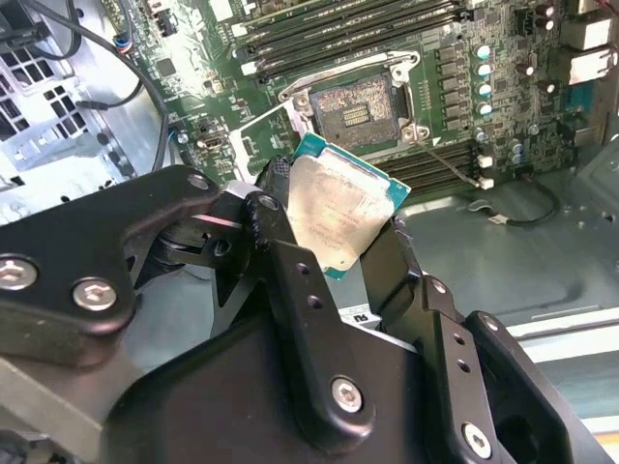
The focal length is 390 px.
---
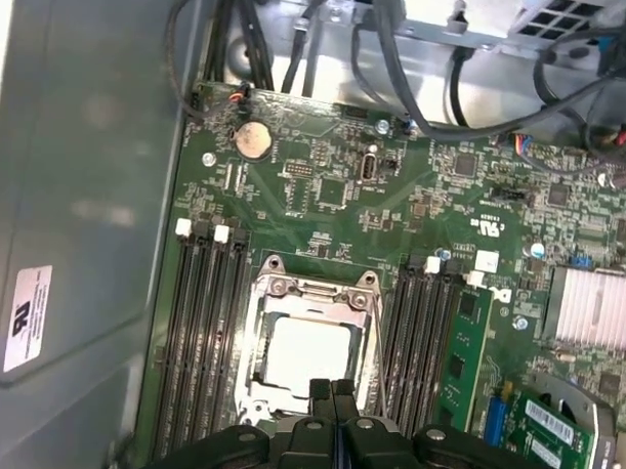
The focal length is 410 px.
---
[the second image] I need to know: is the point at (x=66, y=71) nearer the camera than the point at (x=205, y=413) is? Yes.
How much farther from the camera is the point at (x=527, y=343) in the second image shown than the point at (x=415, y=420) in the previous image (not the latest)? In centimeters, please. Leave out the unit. 16.6
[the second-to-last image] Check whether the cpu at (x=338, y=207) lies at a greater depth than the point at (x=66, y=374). Yes.
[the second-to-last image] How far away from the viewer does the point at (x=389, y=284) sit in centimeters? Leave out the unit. 13.1
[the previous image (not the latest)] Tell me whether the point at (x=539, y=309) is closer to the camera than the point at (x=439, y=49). Yes.
